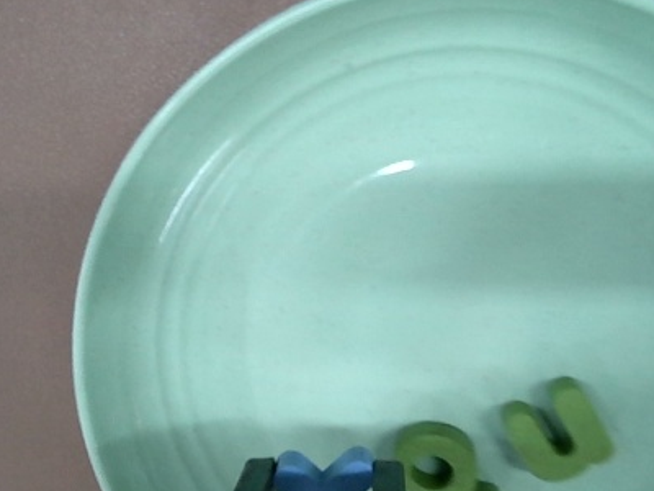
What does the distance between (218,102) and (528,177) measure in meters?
0.079

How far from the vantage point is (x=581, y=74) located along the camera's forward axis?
14.9cm

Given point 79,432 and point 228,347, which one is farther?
point 79,432

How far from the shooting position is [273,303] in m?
0.179

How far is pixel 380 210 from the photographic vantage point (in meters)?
0.168

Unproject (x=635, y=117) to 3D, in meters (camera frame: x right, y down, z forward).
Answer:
(0.074, -0.031, 0.149)

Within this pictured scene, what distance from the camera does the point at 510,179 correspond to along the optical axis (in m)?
0.160

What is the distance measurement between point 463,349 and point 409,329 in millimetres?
16

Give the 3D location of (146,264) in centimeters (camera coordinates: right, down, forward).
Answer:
(-4.8, 0.5, 17.3)

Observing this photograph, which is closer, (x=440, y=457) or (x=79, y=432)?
(x=440, y=457)

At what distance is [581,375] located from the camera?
6.48 inches

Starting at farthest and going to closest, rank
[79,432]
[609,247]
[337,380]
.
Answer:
[79,432], [337,380], [609,247]

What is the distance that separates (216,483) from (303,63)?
123mm

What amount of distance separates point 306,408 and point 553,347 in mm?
71

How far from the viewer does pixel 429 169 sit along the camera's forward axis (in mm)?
164

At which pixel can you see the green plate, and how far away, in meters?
[244,208], 0.174 meters

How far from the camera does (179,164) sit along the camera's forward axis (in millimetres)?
163

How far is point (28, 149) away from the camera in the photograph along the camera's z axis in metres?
0.190
